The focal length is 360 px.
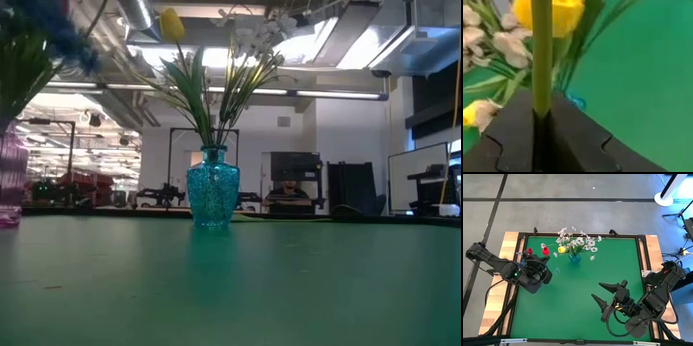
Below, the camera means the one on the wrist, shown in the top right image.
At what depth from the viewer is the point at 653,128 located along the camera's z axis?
0.516 metres

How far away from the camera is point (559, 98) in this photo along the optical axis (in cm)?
10.0

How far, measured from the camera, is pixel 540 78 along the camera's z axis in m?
0.092

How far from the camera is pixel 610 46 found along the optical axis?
62.8cm

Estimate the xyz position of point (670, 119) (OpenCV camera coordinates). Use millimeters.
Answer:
(118, 43, 529)

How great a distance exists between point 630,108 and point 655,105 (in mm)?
36

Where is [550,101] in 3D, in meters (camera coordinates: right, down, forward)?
(-0.007, 0.004, 0.095)

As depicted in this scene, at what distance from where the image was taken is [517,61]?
249 mm

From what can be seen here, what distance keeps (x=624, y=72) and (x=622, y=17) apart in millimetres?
147

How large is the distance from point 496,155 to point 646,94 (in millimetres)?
504

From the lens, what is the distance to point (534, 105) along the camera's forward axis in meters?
0.093

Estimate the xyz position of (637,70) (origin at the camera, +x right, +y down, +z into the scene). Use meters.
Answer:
(0.087, -0.026, 0.593)

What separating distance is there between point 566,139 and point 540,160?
0.021m

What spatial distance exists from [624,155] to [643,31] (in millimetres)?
610

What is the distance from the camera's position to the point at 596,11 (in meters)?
0.303

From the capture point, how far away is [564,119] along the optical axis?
0.086m

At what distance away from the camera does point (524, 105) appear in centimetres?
9.3
